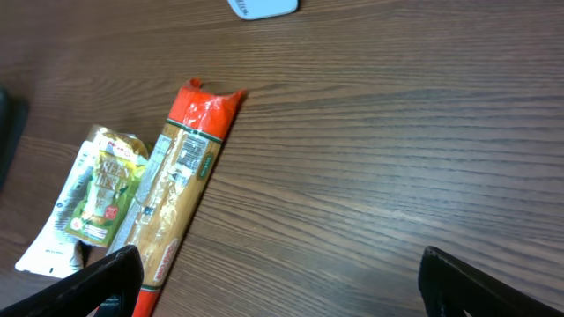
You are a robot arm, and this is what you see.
camera range to the point at column 409, row 68 (centimetres) = 28.3
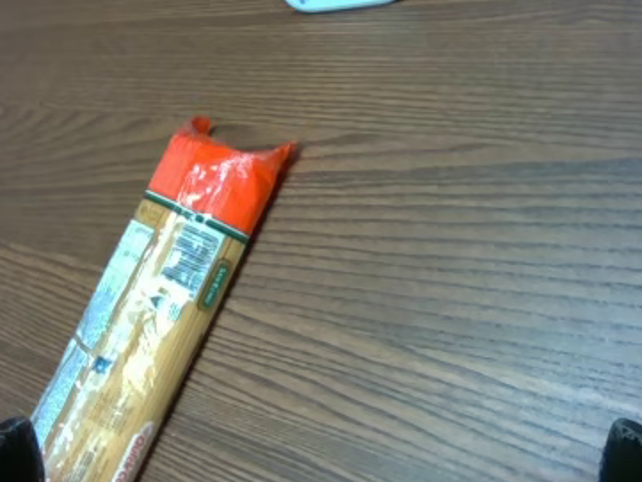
camera range to the point at column 120, row 385 (centimetres) = 33.5
